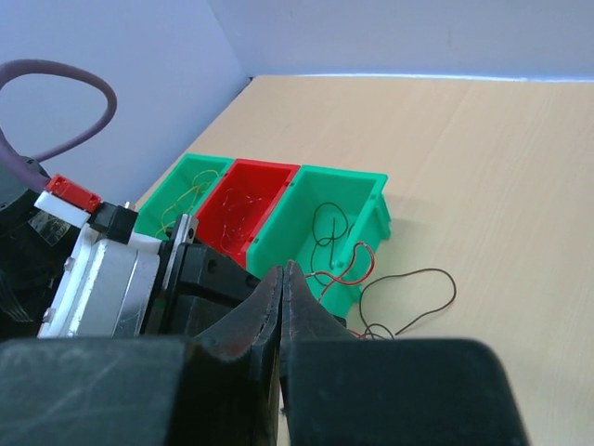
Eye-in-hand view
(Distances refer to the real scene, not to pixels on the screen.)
pixel (318, 13)–pixel (53, 198) distance - 66.1 centimetres
nearer the camera, pixel (140, 31) or pixel (53, 198) - pixel (53, 198)
range to pixel (293, 255) - 47.6 centimetres
pixel (397, 178) camera distance - 50.9 centimetres
sensor-to-pixel (75, 175) distance - 69.0 centimetres
